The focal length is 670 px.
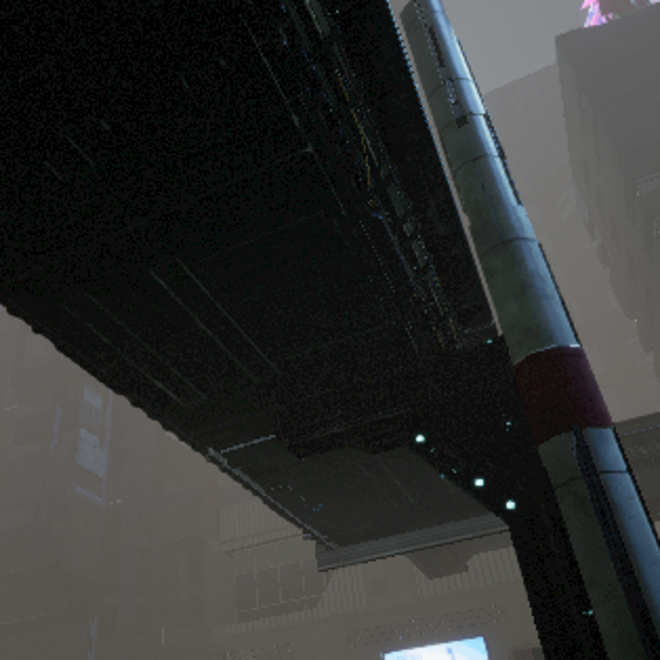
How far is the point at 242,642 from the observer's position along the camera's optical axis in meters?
38.4

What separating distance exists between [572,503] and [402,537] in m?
8.83

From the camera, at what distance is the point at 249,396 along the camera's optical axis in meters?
10.00

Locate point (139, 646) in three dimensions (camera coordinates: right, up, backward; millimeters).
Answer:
(-12410, -20620, -41247)

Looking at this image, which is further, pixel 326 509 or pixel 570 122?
pixel 570 122

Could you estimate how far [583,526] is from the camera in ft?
23.1

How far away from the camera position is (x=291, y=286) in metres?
8.18

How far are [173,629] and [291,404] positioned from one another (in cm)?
3904

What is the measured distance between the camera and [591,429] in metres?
7.54

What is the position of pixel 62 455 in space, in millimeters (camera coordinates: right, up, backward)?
(-19160, -8941, -45848)

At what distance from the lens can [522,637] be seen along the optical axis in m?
32.7

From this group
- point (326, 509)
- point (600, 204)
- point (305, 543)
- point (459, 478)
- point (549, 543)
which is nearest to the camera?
point (549, 543)

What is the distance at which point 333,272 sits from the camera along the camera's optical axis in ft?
26.5

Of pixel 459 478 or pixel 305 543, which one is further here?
pixel 305 543

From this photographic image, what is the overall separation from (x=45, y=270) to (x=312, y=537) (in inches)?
384

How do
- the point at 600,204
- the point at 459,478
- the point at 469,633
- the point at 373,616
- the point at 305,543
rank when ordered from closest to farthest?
the point at 459,478
the point at 469,633
the point at 373,616
the point at 305,543
the point at 600,204

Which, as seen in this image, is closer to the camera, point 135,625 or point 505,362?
point 505,362

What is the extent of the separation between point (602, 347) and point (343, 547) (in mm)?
72743

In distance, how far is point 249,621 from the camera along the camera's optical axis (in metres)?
38.7

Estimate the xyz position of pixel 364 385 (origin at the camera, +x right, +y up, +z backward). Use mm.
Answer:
(476, -836, -9844)

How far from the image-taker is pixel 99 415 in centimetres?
5051

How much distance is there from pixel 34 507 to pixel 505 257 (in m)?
44.4

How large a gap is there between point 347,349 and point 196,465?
4840 centimetres
